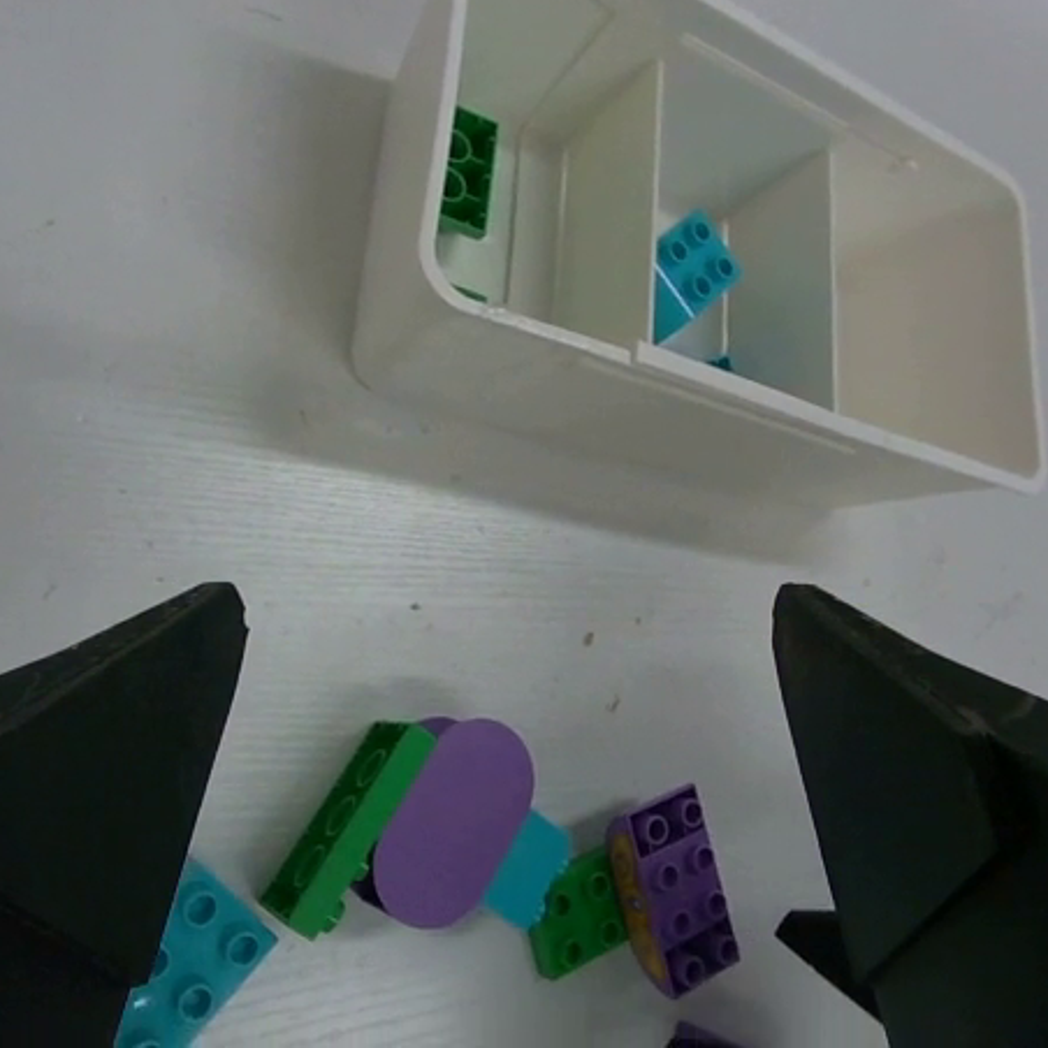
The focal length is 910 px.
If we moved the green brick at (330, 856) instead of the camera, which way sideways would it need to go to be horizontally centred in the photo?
right

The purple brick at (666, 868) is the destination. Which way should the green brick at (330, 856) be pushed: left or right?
right

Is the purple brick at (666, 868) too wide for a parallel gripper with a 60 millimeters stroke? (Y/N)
N

